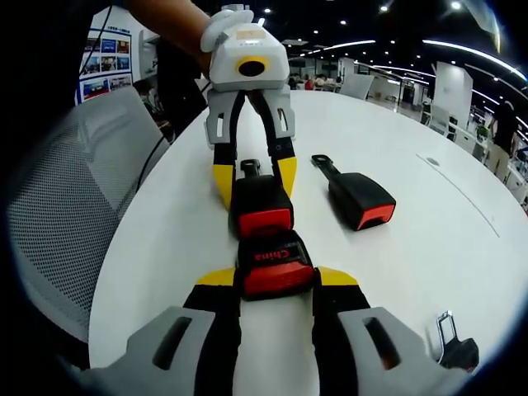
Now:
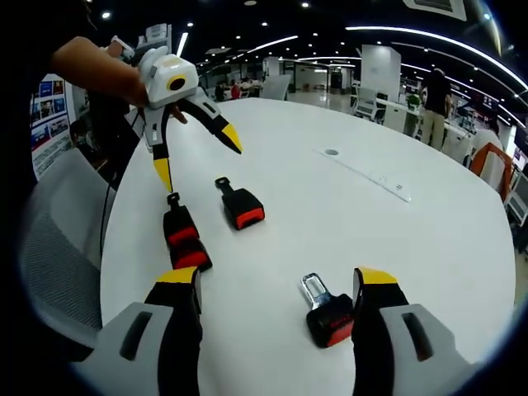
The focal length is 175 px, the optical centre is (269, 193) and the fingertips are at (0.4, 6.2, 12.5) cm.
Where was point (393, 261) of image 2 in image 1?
out of view
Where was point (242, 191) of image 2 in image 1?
[359, 176]
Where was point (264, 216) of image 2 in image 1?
[390, 218]
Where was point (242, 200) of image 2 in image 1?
[367, 188]
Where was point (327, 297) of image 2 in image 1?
out of view
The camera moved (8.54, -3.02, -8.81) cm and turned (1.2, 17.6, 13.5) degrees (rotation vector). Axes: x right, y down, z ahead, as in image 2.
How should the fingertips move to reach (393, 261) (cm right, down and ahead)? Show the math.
Same point in image 1: out of view, so can't triangulate
Depth ≈ 18.6 cm
Right of the camera ≈ 17.5 cm
Down from the camera ≈ 9.6 cm
From the fingertips = (right, down, depth) - fingertips = (17.5, 9.6, 18.6) - (0.4, 6.2, 12.5) = (17.1, 3.4, 6.1) cm
Is that point where the fingertips would close? no
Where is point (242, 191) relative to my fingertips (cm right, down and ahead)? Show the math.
Same point in image 1: (359, 176)
Lens distortion: too large to triangulate
Depth ≈ 29.0 cm
Right of the camera = (x - centre x) * depth / focal length = (242 - 269) * 29.0 / 175 = -4.5 cm
Down from the camera = (y - centre y) * depth / focal length = (191 - 193) * 29.0 / 175 = -0.3 cm
From the fingertips = (right, down, depth) - fingertips = (-4.5, -0.3, 29.0) - (0.4, 6.2, 12.5) = (-4.9, -6.5, 16.5) cm
Is that point where the fingertips would close? no
